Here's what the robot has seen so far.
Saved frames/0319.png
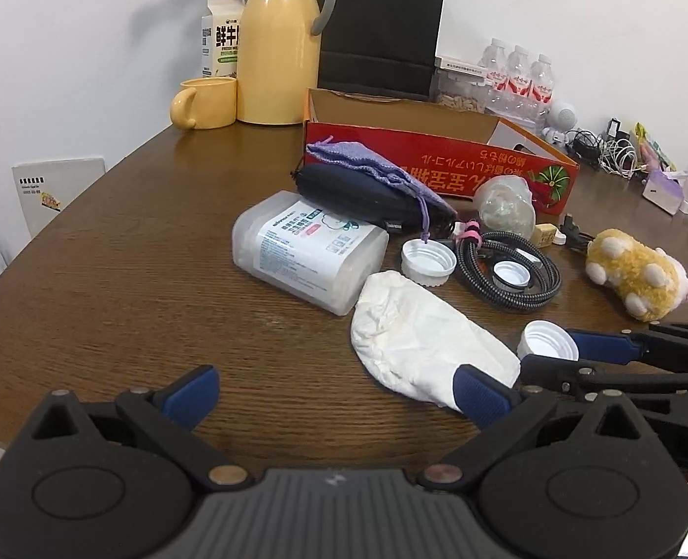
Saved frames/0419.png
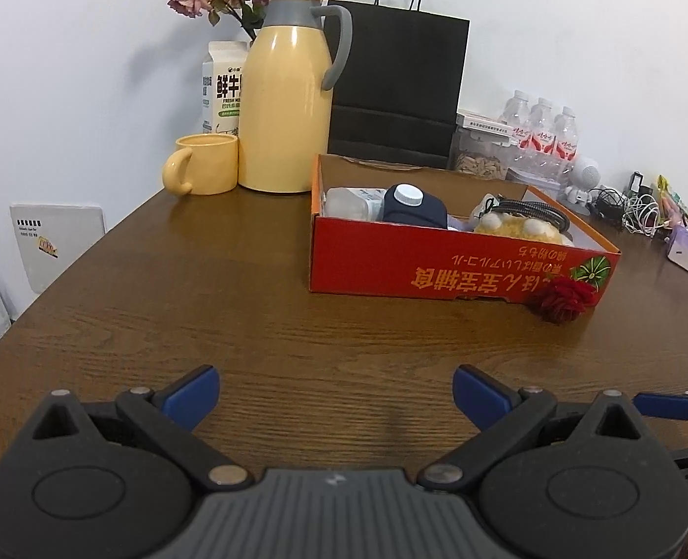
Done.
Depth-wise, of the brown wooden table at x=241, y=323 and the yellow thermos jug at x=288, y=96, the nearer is the brown wooden table.
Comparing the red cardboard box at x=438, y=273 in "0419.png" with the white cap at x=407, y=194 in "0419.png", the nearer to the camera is the red cardboard box.
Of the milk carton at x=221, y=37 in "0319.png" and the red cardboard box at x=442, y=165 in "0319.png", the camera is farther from the milk carton.
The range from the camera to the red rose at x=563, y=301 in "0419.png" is 293 mm.
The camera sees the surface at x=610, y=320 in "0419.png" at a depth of 331 mm.
